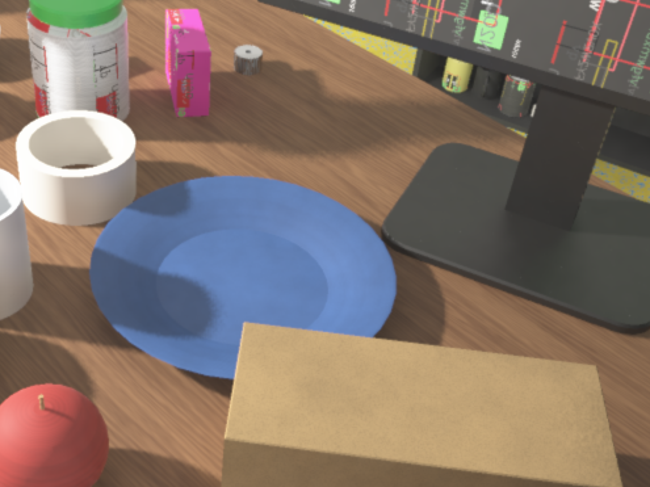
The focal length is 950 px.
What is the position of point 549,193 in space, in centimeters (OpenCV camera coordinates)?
(18.0, -4.0, 78.9)

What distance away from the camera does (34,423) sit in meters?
0.517

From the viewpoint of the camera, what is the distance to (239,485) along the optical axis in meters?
0.538

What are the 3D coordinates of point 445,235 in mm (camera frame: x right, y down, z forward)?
(97, -6, 779)

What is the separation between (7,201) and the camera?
668 mm

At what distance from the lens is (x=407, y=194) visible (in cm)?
81.6

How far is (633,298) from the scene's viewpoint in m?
0.745

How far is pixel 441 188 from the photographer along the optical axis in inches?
32.64

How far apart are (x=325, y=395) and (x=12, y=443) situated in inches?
6.97

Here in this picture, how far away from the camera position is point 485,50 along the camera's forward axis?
732mm

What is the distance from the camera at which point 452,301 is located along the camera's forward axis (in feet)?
2.407

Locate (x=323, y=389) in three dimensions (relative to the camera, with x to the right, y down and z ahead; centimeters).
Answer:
(-0.1, 8.4, 54.9)

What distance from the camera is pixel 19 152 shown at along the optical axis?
2.422 ft
